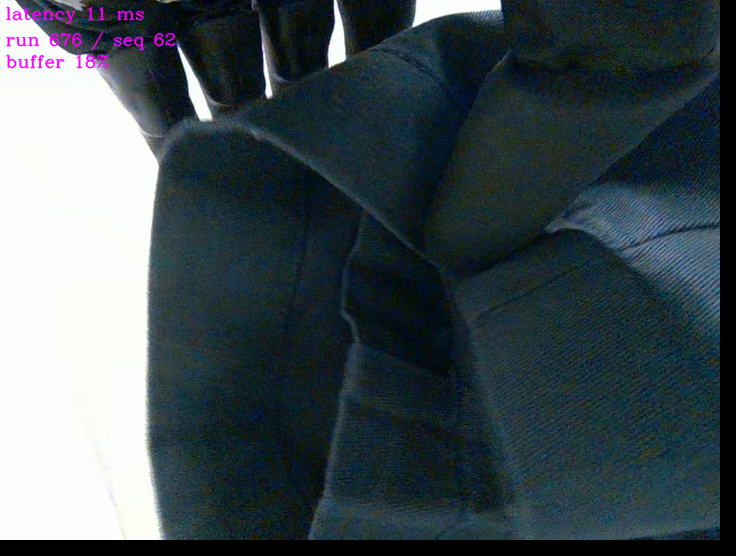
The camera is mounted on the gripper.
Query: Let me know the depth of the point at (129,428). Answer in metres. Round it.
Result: Roughly 0.65 m
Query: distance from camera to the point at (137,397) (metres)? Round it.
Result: Roughly 0.65 m
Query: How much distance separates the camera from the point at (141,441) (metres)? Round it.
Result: Roughly 0.65 m
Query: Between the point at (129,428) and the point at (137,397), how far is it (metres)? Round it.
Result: Roughly 0.05 m
